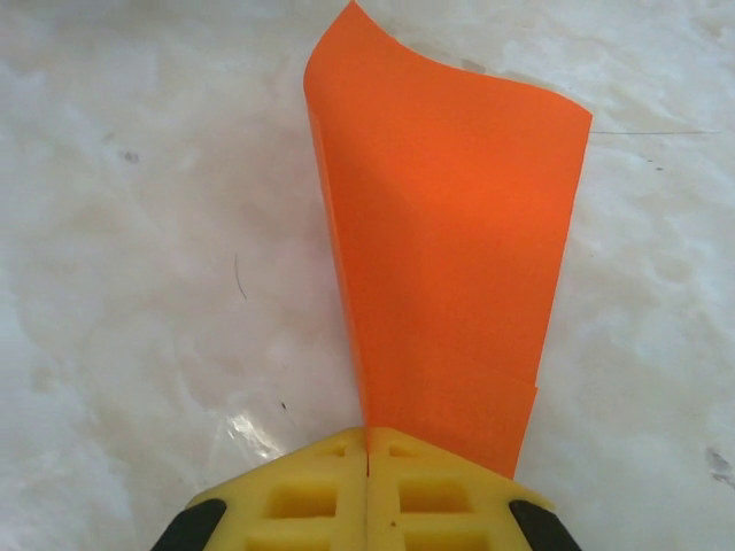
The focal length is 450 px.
Is it the case that the point at (648, 57) lies farther from the camera than the point at (47, 299)?
Yes
Report the depth value at the point at (486, 367).
Approx. 11.8 cm
depth from camera for the point at (600, 385)
Approx. 12.0 cm
Is the camera more than 6 cm away from the point at (79, 149)?
Yes
